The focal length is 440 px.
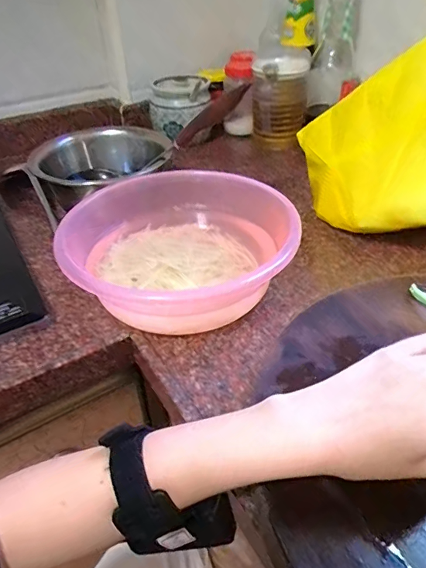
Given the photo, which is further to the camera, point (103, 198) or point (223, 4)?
point (223, 4)

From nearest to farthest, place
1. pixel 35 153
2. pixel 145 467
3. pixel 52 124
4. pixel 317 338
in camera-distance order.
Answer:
pixel 145 467 → pixel 317 338 → pixel 35 153 → pixel 52 124

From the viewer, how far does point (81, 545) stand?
0.260 m

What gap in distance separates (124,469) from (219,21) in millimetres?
1085

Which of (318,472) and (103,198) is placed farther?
(103,198)

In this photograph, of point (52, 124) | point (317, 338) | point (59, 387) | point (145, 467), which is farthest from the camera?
point (52, 124)

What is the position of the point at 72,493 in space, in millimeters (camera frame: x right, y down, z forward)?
(-83, 124, 260)

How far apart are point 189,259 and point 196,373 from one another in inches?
5.20

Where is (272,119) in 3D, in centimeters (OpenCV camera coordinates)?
(9.9, -27.3, 73.3)

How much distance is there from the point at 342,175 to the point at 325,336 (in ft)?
0.810

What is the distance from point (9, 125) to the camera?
0.806 m

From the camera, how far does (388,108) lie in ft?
1.580

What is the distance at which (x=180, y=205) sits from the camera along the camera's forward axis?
547 millimetres

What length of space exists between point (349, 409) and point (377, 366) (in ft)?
0.115

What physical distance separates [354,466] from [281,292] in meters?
0.260

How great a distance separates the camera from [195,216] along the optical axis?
1.810 feet

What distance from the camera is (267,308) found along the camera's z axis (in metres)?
0.462

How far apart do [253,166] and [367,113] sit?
258 mm

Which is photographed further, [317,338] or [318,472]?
[317,338]

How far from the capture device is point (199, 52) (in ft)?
3.465

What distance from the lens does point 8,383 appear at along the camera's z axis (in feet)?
1.288

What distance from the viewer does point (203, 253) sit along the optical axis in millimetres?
486

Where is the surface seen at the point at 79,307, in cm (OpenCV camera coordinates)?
(-14.4, 2.5, 47.6)
